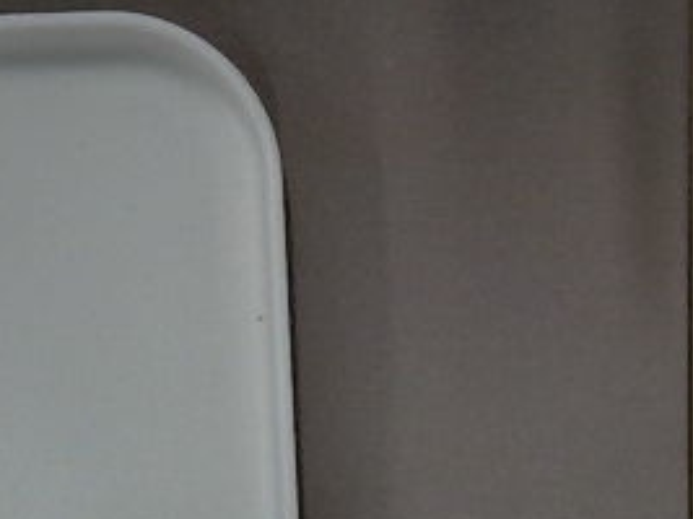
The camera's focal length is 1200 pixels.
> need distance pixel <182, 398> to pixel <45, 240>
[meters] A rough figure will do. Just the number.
0.05
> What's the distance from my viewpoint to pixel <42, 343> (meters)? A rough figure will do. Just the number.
0.28
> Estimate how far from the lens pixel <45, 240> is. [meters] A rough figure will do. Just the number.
0.28
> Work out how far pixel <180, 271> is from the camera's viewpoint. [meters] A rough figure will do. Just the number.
0.28
